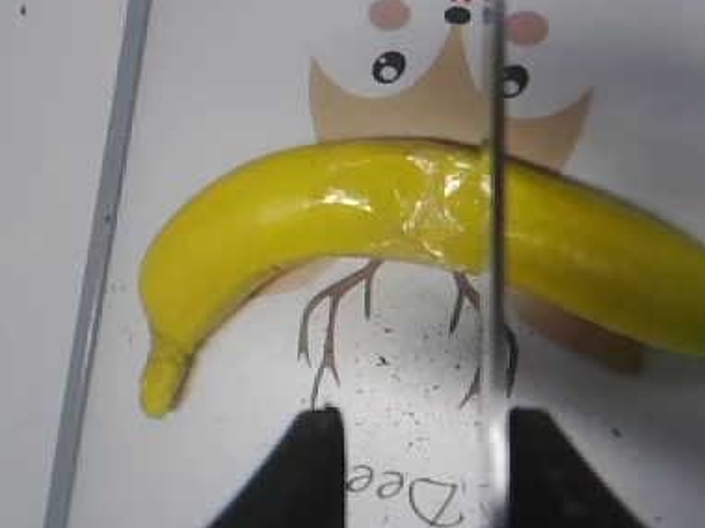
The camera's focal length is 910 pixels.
(1) What depth would a depth sensor at the camera report for pixel (x=670, y=456)?
Solution: Approximately 26.3 cm.
(2) Please estimate how far pixel (x=43, y=255) lies from pixel (x=97, y=344).
Solution: Approximately 3.7 cm.
(3) is pixel (x=43, y=255) further away than 17 cm from cam
Solution: Yes.
(4) From this vantage point, how far off is pixel (x=194, y=508)?
Solution: Approximately 29.7 cm.
(5) Say the depth of pixel (x=246, y=108).
Solution: Approximately 29.4 cm.
(6) What's the distance from my viewpoint to pixel (x=252, y=357)?
Solution: Approximately 29.2 cm.
(7) Pixel (x=252, y=357) is how far from pixel (x=670, y=456)?
Solution: Approximately 13.0 cm.
(8) Tell me the distance from the viewpoint to pixel (x=97, y=344).
Solution: Approximately 30.5 cm.
